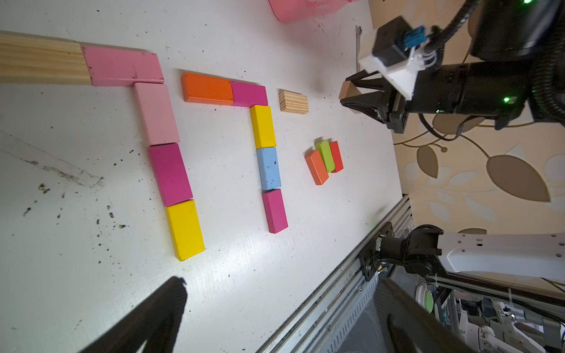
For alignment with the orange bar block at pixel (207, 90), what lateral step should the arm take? Around 3.7 inches left.
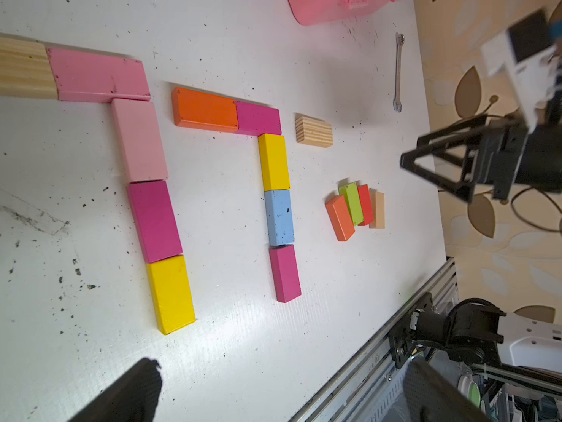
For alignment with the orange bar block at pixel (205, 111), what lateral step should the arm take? Around 2.9 inches left.
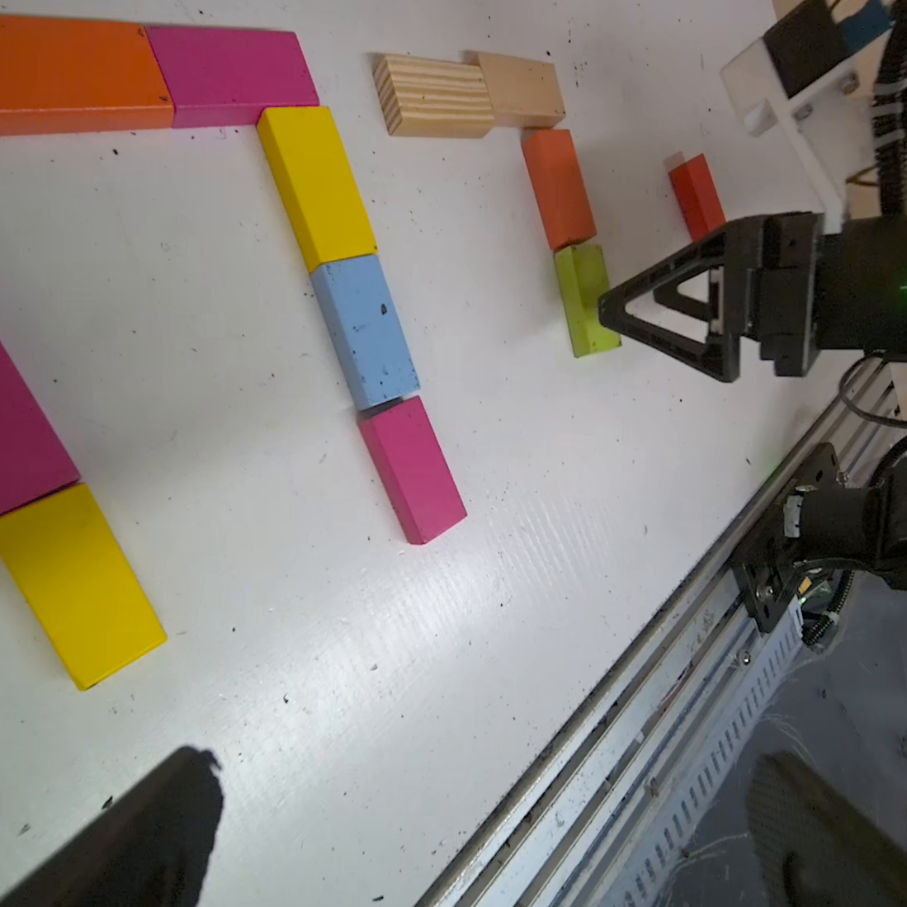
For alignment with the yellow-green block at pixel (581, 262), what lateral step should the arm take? Around 2.2 inches right.
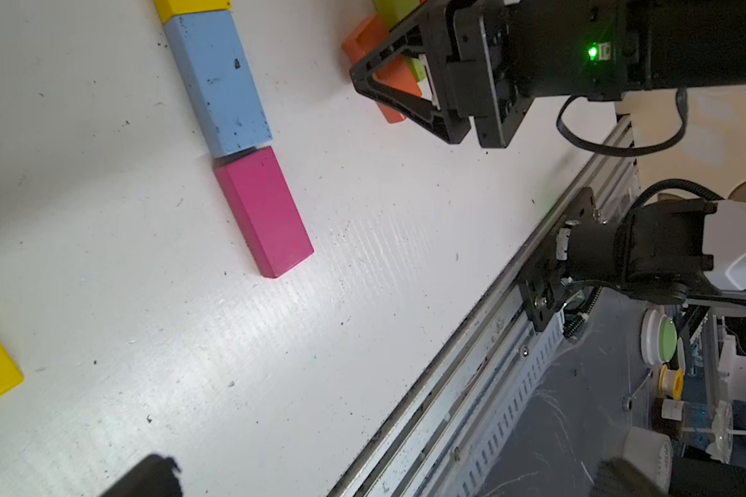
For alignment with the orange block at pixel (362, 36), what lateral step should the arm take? Around 0.6 inches left.
